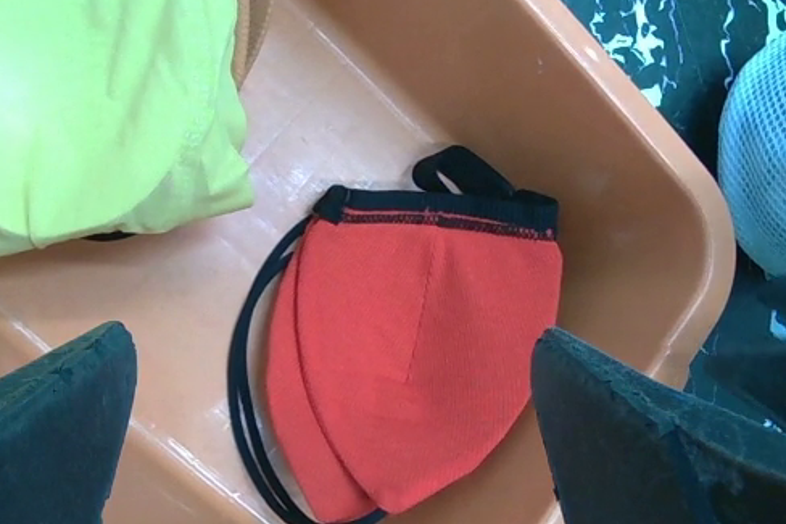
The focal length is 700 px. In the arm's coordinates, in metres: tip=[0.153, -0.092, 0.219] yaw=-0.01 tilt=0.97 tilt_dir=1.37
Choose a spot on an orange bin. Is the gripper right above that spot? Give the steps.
Orange bin: at (427, 50)
Where the gripper would land: (224, 321)
Error right in the picture ≈ 0.088 m
Error up in the picture ≈ 0.128 m
Picture right, in the arm's axes = (cos(yaw), sin(yaw)) = (cos(-0.01), sin(-0.01)) = (1.000, -0.010)
Picture up, in the arm's axes = (-sin(yaw), cos(yaw)) = (0.010, 1.000)
Move = error right × picture right + error up × picture up = 0.088 × (1.000, -0.010) + 0.128 × (0.010, 1.000) = (0.089, 0.127) m
Target = tip + move = (0.153, -0.092) + (0.089, 0.127) = (0.242, 0.035) m
Distance to move = √(0.089² + 0.127²) = 0.155 m
Lined up (within 0.02 m)? 0.155 ≥ 0.02, so no
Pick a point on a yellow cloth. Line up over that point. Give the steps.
Yellow cloth: at (10, 66)
Where the gripper would land: (224, 321)
Error right in the picture ≈ -0.091 m
Error up in the picture ≈ 0.100 m
Picture right, in the arm's axes = (cos(yaw), sin(yaw)) = (cos(-0.01), sin(-0.01)) = (1.000, -0.010)
Picture up, in the arm's axes = (-sin(yaw), cos(yaw)) = (0.010, 1.000)
Move = error right × picture right + error up × picture up = -0.091 × (1.000, -0.010) + 0.100 × (0.010, 1.000) = (-0.090, 0.101) m
Target = tip + move = (0.153, -0.092) + (-0.090, 0.101) = (0.063, 0.009) m
Distance to move = √((-0.090)² + 0.101²) = 0.135 m
Lined up to begin with (within 0.02 m)? 0.135 ≥ 0.02, so no
